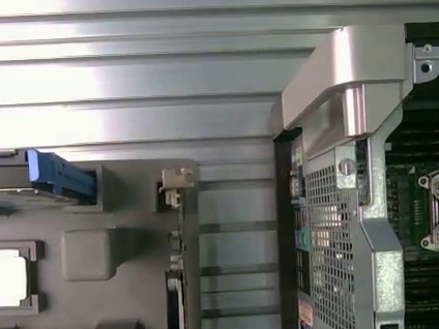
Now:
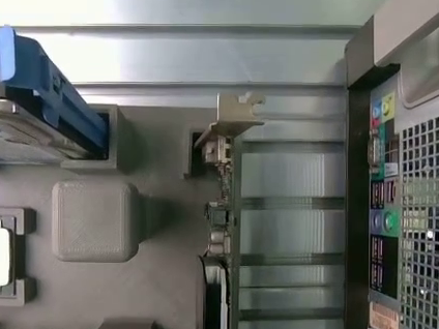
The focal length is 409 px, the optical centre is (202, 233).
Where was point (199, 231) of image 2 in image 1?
[168, 251]
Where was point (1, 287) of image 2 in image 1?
[21, 300]
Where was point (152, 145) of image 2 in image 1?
[130, 188]
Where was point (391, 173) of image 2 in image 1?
[303, 204]
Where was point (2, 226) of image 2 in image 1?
[20, 255]
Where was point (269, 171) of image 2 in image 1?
[220, 203]
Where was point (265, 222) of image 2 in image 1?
[220, 242]
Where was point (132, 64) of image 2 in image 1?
[111, 128]
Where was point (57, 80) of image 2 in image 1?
[60, 167]
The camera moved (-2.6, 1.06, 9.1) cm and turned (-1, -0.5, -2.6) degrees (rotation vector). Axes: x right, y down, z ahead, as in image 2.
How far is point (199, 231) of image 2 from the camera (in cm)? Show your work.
In image 1: (168, 251)
Lens distortion: small
Corrected for the turn = (168, 251) rotated by (1, 0.5, 2.6) degrees = (171, 242)
Shift in x = 171 - 199 = -28 px
Pixels from centre = 171 - 202 = -31 px
Depth = (focal length * move right - pixels from centre * move ahead) / shift = (409 * (-2.6) - (-31) * 9.1) / (-28) = (-1063.4 - (-282.1)) / (-28) = -781.3 / (-28) = 27.9 cm
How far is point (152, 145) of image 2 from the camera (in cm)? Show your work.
In image 1: (130, 188)
Lens distortion: small
Corrected for the turn = (130, 188) rotated by (1, 0.5, 2.6) degrees = (136, 178)
Shift in y = 178 - 145 = 33 px
Pixels from centre = 178 - 233 = -55 px
Depth = (focal length * move down - pixels from centre * move ahead) / shift = (409 * 1.06 - (-55) * 9.1) / 33 = (433.54 - (-500.5)) / 33 = 934.04 / 33 = 28.3 cm
